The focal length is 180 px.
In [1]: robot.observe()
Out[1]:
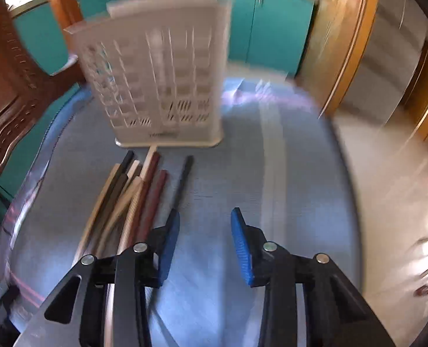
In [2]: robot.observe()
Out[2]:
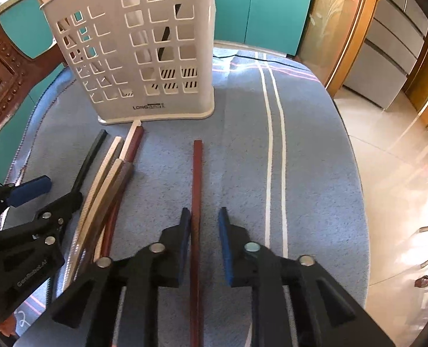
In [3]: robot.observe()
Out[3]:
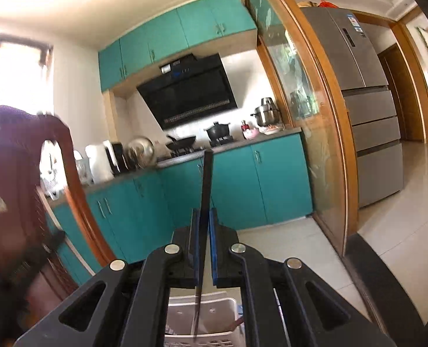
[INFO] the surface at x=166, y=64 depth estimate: 156 centimetres
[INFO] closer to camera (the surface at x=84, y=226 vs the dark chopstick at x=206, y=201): the dark chopstick at x=206, y=201
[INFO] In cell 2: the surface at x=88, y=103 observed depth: 18 centimetres
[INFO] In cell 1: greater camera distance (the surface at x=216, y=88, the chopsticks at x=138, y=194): the chopsticks at x=138, y=194
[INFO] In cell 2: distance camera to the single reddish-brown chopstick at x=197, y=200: 13 centimetres
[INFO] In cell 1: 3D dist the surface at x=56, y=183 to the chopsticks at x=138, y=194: 12 centimetres
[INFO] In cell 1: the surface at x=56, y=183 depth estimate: 15 centimetres
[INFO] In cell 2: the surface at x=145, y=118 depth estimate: 17 centimetres
